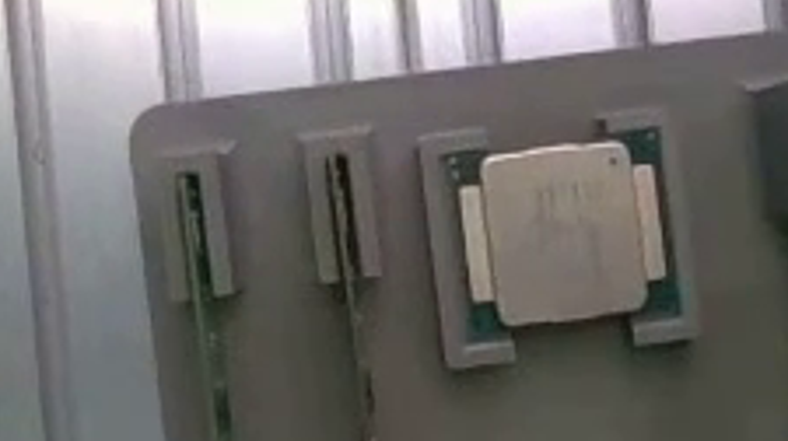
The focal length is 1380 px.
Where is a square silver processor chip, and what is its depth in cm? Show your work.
Location: (565, 236)
Edge pixels: (555, 147), (575, 321)
Size in the image = √((575 - 555)² + (321 - 147)²) = 175 px
True size ≈ 4.3 cm
Depth = focal length × true size / size in the image = 1380 × 4.3 / 175 = 33.9 cm
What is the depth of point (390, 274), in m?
0.352
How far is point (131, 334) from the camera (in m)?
0.357
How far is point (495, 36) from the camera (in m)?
0.365
